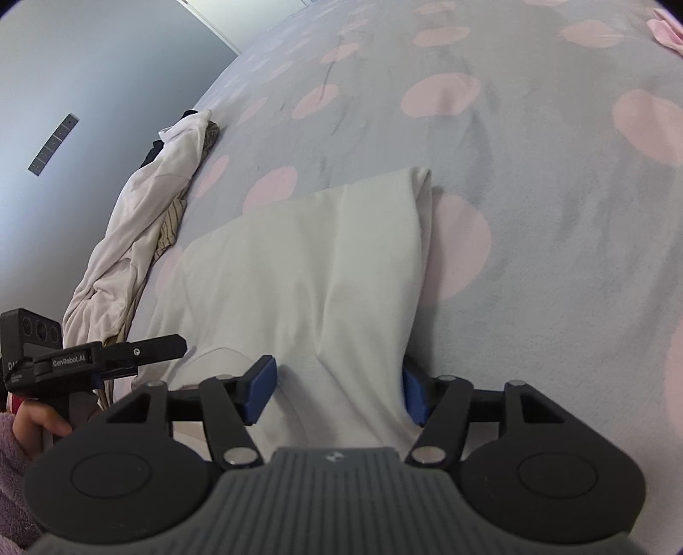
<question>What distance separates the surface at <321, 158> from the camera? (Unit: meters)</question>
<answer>0.269</answer>
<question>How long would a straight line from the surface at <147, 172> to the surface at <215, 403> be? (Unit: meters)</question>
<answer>0.588</answer>
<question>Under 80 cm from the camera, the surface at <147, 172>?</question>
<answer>yes</answer>
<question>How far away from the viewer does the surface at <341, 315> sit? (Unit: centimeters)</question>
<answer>13.4</answer>
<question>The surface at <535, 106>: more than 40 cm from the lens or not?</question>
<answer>no</answer>
